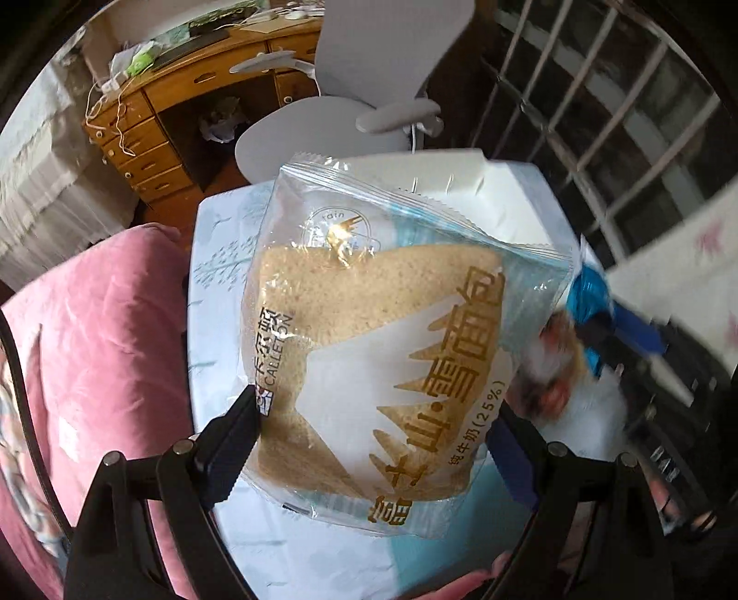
Between the bagged bread @ [369, 351] and point [350, 450], what's the distance (meters)? Not visible? Then just say 'unknown'. Answer: approx. 0.036 meters
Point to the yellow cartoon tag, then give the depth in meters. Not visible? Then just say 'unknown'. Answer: unknown
